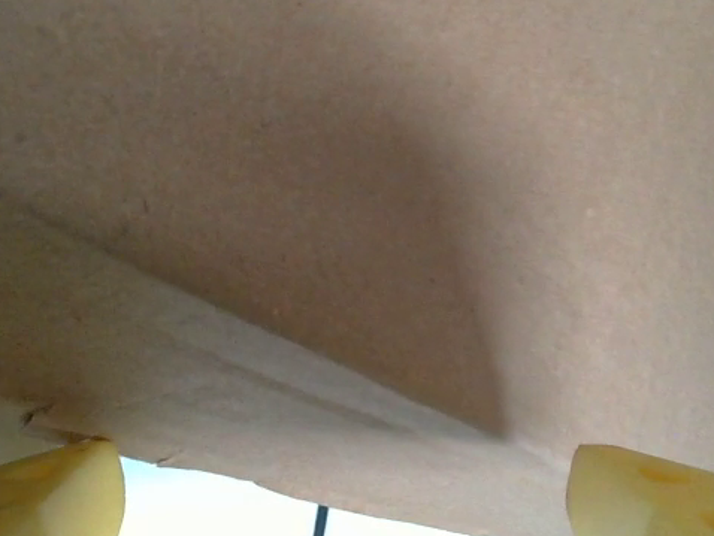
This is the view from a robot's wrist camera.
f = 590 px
(1) Between the spot at (199, 524) and the spot at (646, 468), what's closest to the camera?
Solution: spot at (646, 468)
(2) Need the farther of the spot at (126, 487) and the spot at (604, 488) from the camera.
Solution: spot at (126, 487)
(3) Report the depth value at the spot at (26, 484). I need it in centimeters. Number only.
Solution: 7.5
(4) Compute the depth of the spot at (221, 523) in camera coordinates. I need it in centimeters. Number only.
Solution: 12.2
